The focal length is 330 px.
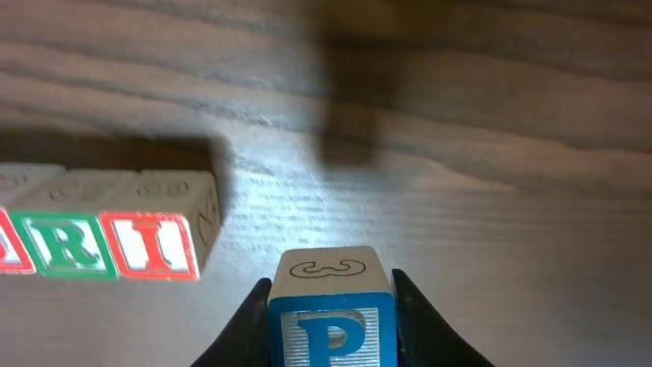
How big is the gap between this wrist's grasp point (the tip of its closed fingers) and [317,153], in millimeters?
57

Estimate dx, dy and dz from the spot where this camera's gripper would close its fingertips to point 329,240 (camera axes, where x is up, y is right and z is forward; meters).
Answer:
(0.009, 0.003, 0.055)

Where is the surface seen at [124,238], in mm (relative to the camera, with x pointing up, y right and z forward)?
(-19, -68, 112)

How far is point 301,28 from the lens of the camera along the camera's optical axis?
10.8 cm

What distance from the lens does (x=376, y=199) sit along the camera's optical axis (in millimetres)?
139

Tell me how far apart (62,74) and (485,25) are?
0.146 metres

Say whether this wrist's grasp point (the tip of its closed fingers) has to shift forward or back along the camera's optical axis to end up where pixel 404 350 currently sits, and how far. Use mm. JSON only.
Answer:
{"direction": "back", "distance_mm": 18}

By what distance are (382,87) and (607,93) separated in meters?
0.080

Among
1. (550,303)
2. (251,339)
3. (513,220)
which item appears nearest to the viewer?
(251,339)

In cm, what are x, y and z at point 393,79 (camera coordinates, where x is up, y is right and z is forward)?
(3.6, 2.5, 11.5)

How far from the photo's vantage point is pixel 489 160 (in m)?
0.129

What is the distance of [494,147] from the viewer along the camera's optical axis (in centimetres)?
12.6

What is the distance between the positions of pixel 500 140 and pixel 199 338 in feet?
0.597

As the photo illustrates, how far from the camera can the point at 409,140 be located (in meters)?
0.126

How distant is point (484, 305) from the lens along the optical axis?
0.168 metres

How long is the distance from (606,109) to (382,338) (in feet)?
0.382

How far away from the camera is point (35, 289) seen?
16.8 centimetres

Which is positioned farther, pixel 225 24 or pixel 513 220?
pixel 513 220

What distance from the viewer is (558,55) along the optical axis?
4.35 inches

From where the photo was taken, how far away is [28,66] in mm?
115

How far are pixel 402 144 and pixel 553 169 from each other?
0.204 feet

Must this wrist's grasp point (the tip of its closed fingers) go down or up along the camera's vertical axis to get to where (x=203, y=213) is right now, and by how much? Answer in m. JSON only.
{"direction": "up", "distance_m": 0.023}

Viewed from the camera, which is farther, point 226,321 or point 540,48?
point 226,321

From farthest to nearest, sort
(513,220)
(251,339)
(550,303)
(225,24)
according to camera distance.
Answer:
(550,303), (513,220), (225,24), (251,339)

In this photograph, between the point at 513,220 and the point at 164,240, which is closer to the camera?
the point at 164,240

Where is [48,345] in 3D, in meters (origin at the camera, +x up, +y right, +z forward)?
(-0.095, -0.159, 0.190)

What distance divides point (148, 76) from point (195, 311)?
0.120 meters
